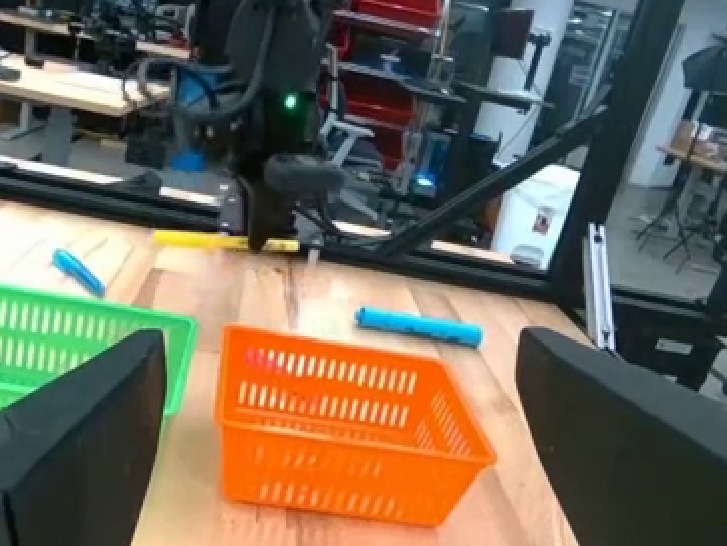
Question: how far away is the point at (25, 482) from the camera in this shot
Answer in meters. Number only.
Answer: 0.058

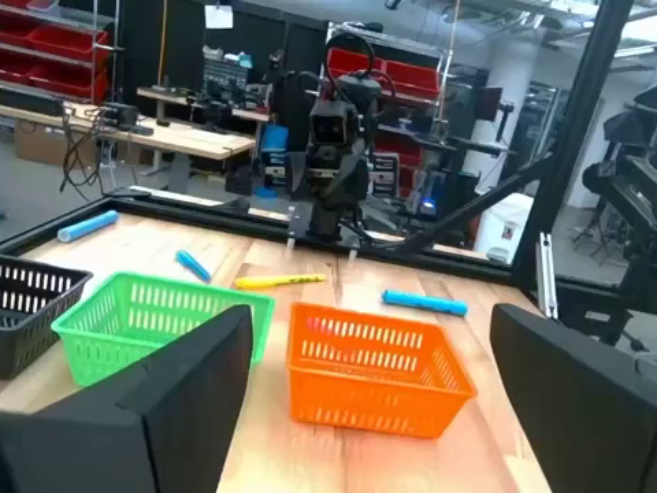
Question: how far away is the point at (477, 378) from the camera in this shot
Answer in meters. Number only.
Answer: 0.478

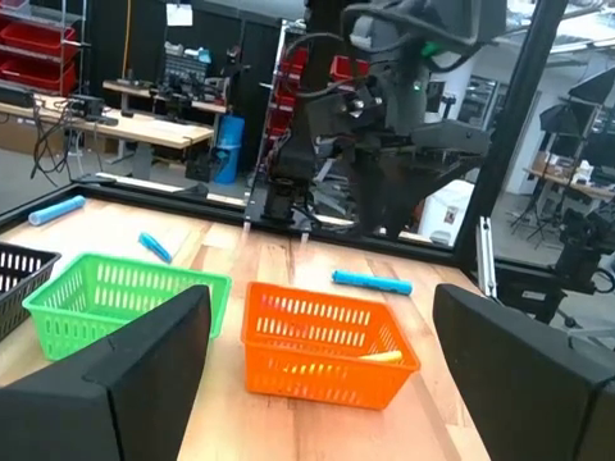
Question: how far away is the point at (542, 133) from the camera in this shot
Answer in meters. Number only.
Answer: 4.065

